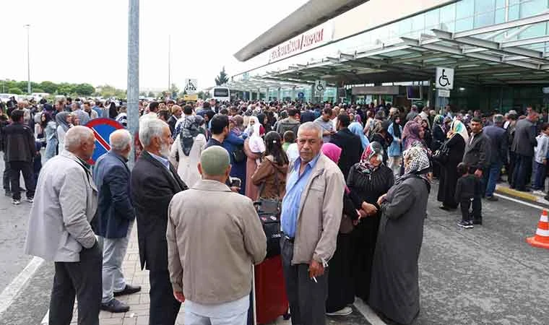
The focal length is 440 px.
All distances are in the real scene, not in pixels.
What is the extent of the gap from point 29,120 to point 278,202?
1381 cm

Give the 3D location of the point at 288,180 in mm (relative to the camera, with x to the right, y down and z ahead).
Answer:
(121, 158, 3760)

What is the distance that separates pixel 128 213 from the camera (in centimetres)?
430

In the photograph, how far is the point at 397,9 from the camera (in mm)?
22047

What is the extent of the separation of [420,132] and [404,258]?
2976 millimetres

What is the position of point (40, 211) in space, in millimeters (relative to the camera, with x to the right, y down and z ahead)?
(-1836, 388, 3436)

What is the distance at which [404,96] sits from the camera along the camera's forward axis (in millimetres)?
26328

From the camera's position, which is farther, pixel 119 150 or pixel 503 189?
pixel 503 189

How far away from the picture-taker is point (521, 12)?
15.1 m

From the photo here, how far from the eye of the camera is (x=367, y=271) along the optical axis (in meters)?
4.82

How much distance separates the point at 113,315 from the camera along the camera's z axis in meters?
4.39

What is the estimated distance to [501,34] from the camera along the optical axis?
1541 cm

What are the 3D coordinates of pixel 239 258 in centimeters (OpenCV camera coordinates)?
(-22, 61, 278)

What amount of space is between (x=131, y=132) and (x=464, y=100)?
2288cm

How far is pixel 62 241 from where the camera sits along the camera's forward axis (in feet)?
11.3

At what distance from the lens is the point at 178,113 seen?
11.1m

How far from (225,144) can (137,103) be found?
1.47 meters

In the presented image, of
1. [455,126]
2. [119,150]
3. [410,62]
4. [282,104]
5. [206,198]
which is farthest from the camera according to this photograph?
[282,104]

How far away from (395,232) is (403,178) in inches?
21.3

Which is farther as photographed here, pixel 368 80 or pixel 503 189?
pixel 368 80

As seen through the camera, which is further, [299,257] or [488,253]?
[488,253]

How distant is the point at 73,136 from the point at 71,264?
1034 millimetres

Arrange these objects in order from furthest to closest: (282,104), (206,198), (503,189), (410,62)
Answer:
1. (282,104)
2. (410,62)
3. (503,189)
4. (206,198)
